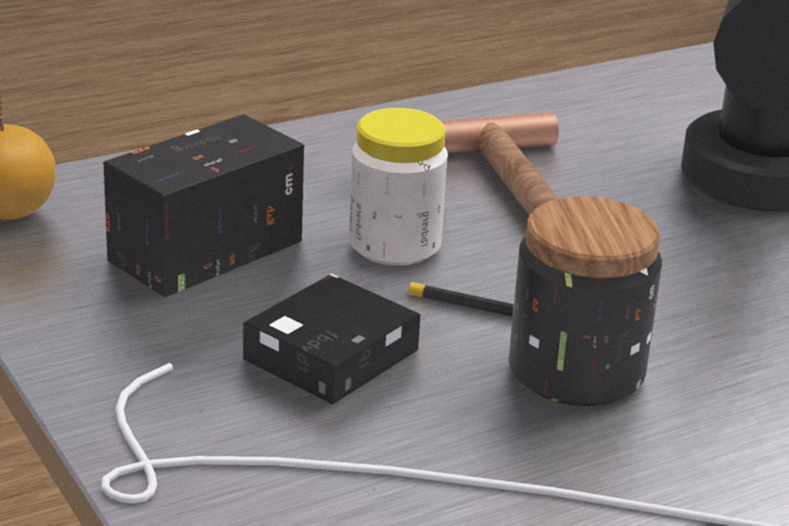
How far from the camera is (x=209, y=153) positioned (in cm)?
112.7

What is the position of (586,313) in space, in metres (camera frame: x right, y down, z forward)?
(0.112, 0.029, 0.983)

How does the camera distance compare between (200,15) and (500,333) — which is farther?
(200,15)

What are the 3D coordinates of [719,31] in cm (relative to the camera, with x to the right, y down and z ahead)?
(23.4, -16.6, 121.2)

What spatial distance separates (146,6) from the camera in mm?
3531

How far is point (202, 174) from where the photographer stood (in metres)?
1.098

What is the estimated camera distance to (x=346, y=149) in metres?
1.318

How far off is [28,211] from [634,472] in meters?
0.473

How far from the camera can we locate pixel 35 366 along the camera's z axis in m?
1.031

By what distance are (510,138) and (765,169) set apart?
0.194 meters

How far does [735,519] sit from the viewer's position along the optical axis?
3.032 feet

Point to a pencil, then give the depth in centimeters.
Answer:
[461, 299], 111.4 centimeters

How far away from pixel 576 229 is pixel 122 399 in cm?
28.6

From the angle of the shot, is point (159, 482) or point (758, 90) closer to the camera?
point (159, 482)

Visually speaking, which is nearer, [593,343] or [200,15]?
[593,343]

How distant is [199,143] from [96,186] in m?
0.138

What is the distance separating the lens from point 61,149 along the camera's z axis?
292.0cm

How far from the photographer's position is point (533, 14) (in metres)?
3.598
